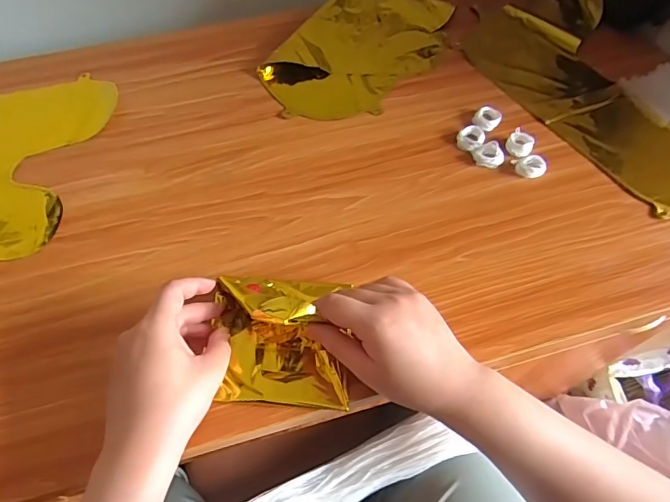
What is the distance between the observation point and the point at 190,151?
1.687 ft

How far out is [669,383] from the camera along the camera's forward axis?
3.243 feet

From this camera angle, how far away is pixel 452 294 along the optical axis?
1.440 ft

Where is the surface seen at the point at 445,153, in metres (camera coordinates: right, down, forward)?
(0.120, -0.108, 0.526)

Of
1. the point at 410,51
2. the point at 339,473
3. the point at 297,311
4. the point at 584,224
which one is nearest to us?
the point at 297,311

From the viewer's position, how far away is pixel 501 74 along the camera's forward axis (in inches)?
23.69

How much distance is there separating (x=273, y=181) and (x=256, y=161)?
0.035m

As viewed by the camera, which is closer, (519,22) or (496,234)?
(496,234)

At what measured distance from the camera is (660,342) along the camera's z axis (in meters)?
1.440

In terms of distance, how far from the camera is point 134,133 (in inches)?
20.78

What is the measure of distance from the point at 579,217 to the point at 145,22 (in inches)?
30.44

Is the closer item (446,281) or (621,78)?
(446,281)

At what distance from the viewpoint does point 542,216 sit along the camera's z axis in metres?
0.485

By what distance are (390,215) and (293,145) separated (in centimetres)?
14.2

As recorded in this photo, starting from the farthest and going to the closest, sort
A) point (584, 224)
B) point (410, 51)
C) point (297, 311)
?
point (410, 51) → point (584, 224) → point (297, 311)

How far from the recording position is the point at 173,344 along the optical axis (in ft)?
1.064

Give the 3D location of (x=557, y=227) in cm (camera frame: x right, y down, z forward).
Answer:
(21.9, -2.3, 48.0)

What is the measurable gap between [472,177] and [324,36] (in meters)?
0.288

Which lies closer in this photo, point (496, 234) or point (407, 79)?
point (496, 234)

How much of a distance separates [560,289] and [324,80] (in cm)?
36.5

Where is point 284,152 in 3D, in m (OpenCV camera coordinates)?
(-0.058, -0.110, 0.518)

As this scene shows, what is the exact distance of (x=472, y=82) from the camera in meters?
0.598

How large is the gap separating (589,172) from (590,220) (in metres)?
0.062
